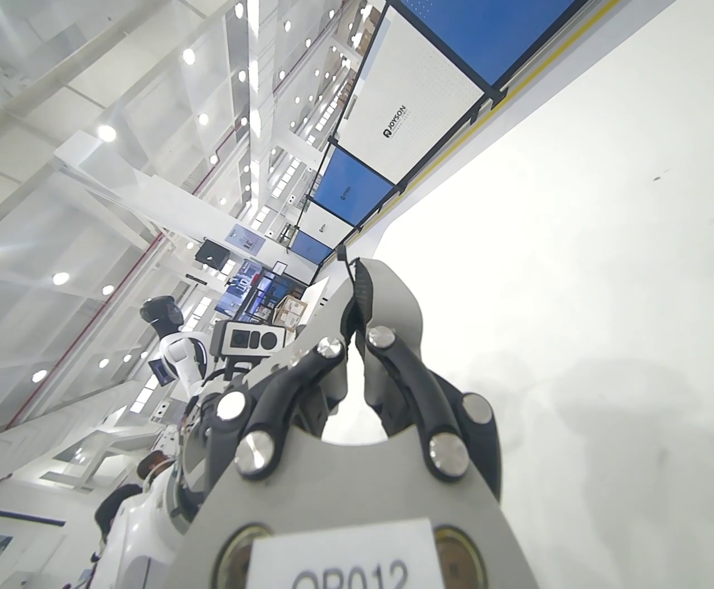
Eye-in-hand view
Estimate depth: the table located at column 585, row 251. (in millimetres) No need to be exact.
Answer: 196
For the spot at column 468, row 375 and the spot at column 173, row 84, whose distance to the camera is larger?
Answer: spot at column 173, row 84
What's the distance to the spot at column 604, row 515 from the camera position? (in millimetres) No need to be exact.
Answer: 123
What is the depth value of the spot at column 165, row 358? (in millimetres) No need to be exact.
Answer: 1232
